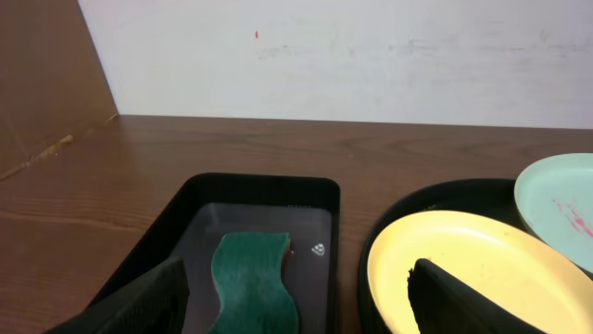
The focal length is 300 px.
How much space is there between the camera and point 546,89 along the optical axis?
0.53 m

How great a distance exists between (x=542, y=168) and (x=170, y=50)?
64.2cm

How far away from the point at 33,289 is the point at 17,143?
323 mm

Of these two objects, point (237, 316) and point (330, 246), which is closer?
point (237, 316)

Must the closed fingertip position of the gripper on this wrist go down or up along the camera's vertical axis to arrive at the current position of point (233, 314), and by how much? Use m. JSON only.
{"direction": "down", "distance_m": 0.080}

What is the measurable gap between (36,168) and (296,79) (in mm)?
475

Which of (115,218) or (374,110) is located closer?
(115,218)

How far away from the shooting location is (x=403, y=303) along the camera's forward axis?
25.7cm

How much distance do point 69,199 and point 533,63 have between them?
2.492ft

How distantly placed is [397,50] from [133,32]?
0.51 metres

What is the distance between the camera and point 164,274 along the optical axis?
82 millimetres

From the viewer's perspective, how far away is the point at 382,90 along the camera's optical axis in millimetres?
569

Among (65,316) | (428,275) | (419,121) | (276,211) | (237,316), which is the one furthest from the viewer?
(419,121)

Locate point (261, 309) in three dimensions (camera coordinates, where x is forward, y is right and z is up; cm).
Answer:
(23.4, -2.9, -11.0)

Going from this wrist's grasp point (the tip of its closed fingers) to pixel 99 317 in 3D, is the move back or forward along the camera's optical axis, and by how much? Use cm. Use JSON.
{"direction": "back", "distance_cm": 3.7}

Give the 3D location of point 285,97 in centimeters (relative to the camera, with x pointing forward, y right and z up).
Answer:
(60.8, -2.6, 14.1)

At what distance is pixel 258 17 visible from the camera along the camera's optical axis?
53.5 cm

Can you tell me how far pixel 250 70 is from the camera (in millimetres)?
589

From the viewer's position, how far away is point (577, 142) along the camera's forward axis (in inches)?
19.83

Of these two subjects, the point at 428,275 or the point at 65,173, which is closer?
the point at 428,275

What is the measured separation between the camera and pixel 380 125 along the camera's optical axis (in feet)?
1.95

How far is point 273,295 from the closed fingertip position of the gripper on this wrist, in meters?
0.17

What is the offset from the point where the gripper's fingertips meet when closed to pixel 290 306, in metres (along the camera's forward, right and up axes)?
(0.142, -0.006, -0.076)

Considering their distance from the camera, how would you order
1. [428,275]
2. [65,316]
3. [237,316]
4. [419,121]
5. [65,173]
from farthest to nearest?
[419,121] → [65,173] → [65,316] → [237,316] → [428,275]

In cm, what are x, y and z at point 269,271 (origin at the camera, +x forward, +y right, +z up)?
(26.5, -2.6, -9.1)

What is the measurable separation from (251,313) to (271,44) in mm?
471

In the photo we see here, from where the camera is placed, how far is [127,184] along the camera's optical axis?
0.45 metres
